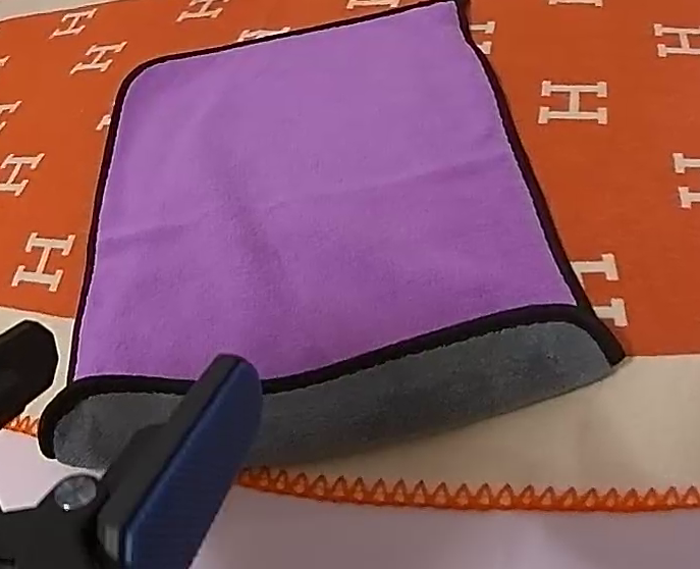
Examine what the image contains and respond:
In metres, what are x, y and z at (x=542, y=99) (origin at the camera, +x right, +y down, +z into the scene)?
(0.128, -0.124, 0.392)

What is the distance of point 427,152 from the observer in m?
0.378

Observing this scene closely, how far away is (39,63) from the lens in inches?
22.20

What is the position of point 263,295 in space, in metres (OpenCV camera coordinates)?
(-0.048, 0.007, 0.344)

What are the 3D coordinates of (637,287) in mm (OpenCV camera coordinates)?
(149, 4, 302)

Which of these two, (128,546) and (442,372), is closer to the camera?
(128,546)

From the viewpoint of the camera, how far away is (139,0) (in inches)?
23.28

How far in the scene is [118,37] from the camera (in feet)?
1.815

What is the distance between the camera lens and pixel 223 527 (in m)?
0.281

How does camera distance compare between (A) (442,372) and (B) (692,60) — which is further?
(B) (692,60)

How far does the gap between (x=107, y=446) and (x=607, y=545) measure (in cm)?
23.5

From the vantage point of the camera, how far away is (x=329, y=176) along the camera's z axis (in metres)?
0.382

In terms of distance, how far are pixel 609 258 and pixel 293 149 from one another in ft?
0.691

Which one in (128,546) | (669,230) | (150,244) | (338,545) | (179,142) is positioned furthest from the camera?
(179,142)

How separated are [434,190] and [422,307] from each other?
3.14 inches

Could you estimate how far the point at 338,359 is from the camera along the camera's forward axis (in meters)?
0.313

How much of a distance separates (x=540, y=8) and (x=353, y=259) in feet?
0.912

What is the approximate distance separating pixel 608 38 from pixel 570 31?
3.1 centimetres

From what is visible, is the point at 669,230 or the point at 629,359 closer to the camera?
the point at 629,359

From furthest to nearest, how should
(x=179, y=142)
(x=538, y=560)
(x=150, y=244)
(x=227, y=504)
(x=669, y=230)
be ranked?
1. (x=179, y=142)
2. (x=150, y=244)
3. (x=669, y=230)
4. (x=227, y=504)
5. (x=538, y=560)

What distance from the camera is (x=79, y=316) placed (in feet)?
1.194

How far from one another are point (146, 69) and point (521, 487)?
1.357 ft

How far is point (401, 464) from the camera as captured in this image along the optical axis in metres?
0.281
